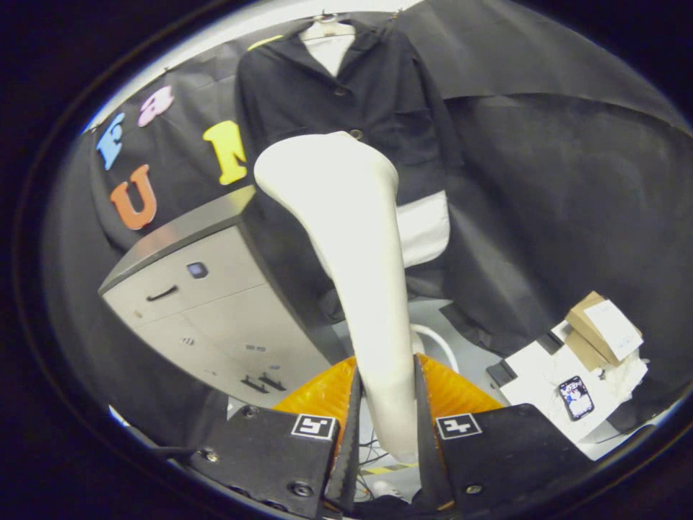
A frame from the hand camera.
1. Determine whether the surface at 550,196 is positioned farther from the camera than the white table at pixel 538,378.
yes
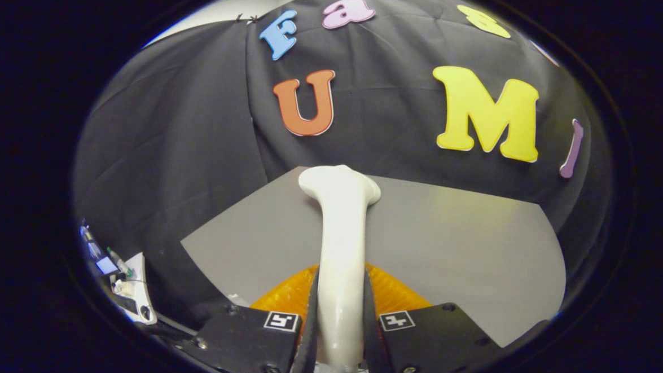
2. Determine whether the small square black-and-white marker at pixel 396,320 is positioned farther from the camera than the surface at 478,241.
no
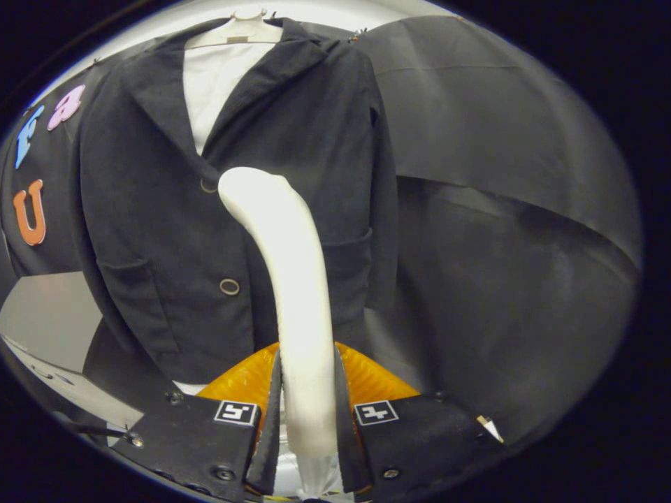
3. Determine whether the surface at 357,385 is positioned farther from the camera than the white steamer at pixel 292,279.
no
